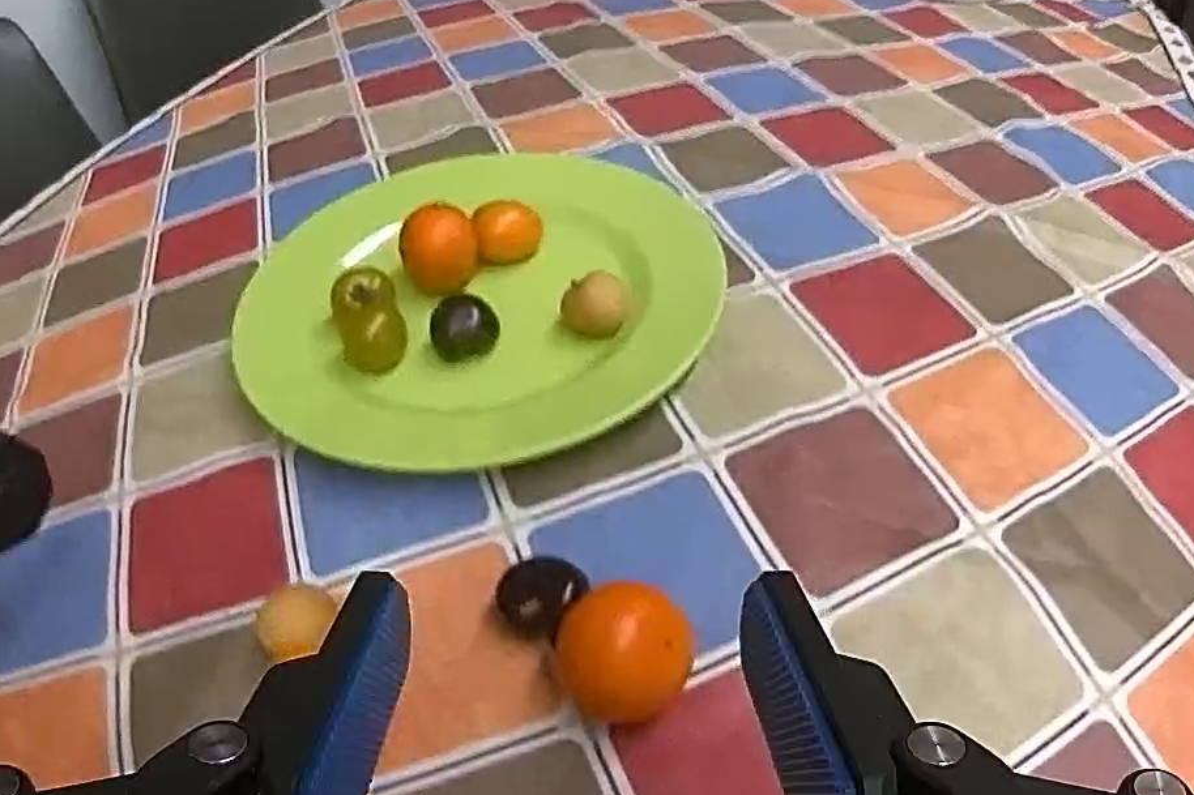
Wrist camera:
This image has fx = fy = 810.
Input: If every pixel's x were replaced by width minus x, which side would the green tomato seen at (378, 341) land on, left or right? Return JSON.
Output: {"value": "right"}
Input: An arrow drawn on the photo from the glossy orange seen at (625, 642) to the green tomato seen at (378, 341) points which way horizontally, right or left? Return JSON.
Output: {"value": "left"}
